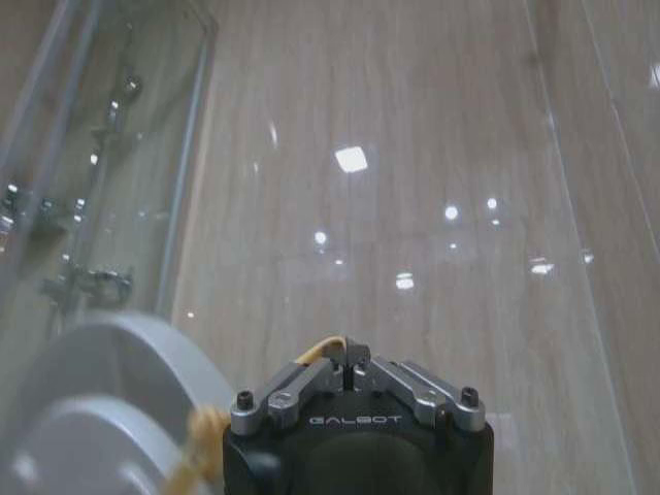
Which lies at the greater depth: pixel column 509, row 200 or pixel column 524, row 433? Tell me briefly.

Pixel column 509, row 200 is more distant.

how far away is pixel column 507, row 208 from the camera in this shot
Roughly is fine. Tell me briefly.

Pixel column 507, row 208 sits about 783 mm away.

Find the depth of pixel column 534, row 319. Roughly is fine. Tell me briefly.

Close to 699 mm.

